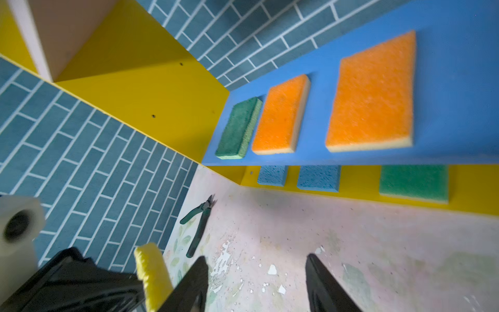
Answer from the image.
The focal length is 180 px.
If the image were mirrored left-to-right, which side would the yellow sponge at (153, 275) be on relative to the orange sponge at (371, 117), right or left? right
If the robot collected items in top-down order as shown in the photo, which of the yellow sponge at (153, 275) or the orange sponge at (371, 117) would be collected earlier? the orange sponge
